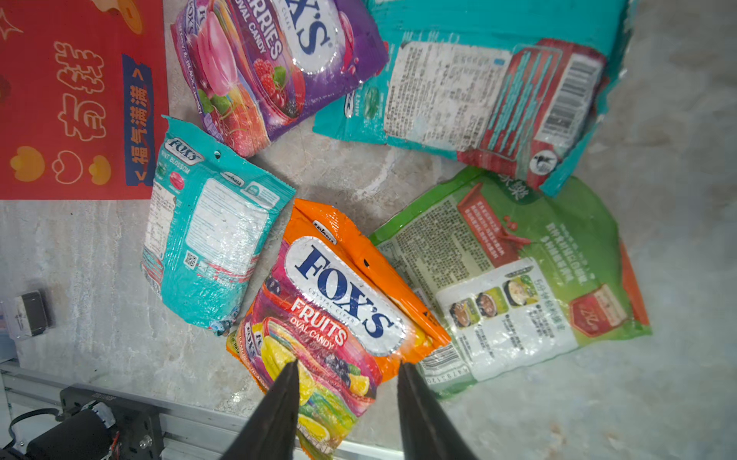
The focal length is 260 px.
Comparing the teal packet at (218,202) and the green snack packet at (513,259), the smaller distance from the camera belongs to the green snack packet.
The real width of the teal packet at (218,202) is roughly 10.8cm.
